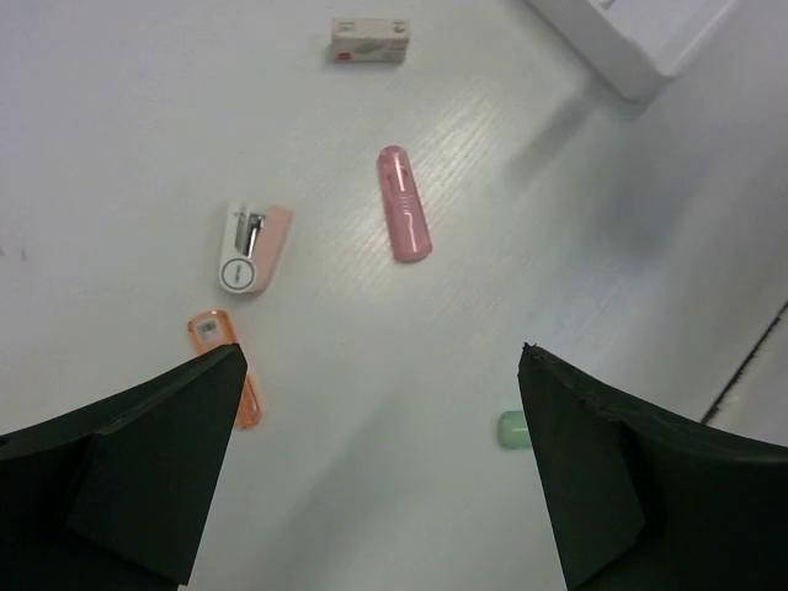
Which side of the green stub located at 512,429, left or right in the image, would need padding to protect it from a sideways knock against the beige block located at 368,40? Left.
If the arms must not cross, with one working from the image's left and the other from its right, which object goes to the left arm, the orange stub located at 213,329 or the beige block located at 368,40? The orange stub.
Picture a shutter sliding up over the image from the bottom. Which gets covered first: the beige block located at 368,40 or the green stub located at 512,429? The green stub.
If this photo were printed on thin paper and viewed from the front, which side would the orange stub located at 213,329 be on, right or left? Left.
